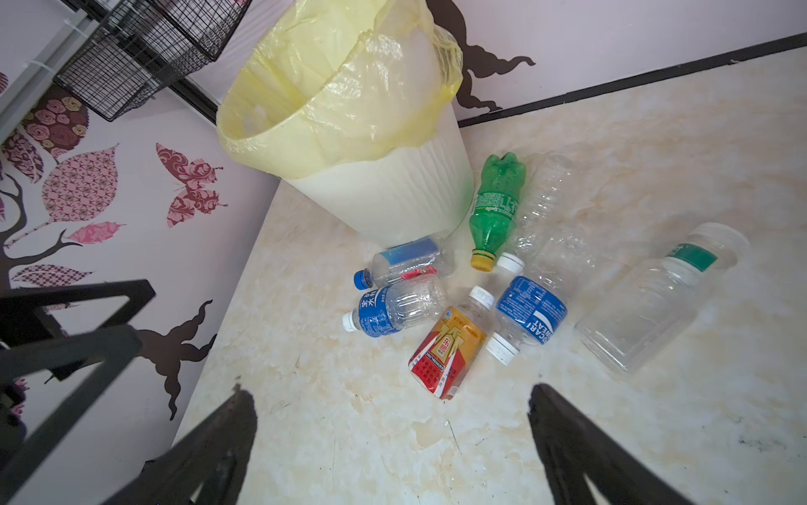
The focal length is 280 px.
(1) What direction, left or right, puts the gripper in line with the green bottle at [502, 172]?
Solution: right
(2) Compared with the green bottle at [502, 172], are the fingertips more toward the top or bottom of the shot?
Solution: bottom
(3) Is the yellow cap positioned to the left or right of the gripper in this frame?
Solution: right
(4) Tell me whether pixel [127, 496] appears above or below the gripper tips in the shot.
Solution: below
